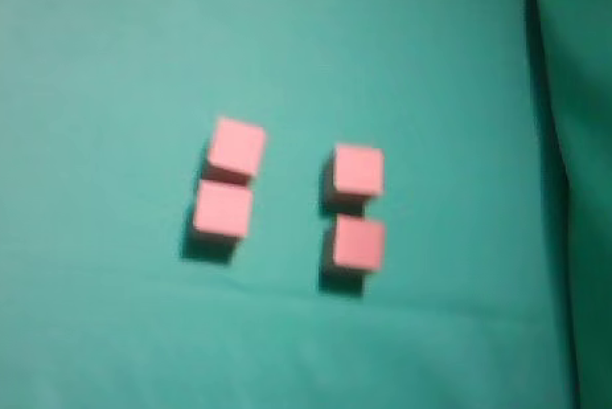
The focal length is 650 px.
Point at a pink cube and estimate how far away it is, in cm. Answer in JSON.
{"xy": [224, 204], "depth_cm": 36.5}
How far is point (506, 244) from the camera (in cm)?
43.0
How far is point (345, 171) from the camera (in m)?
0.39
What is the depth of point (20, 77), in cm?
37.7
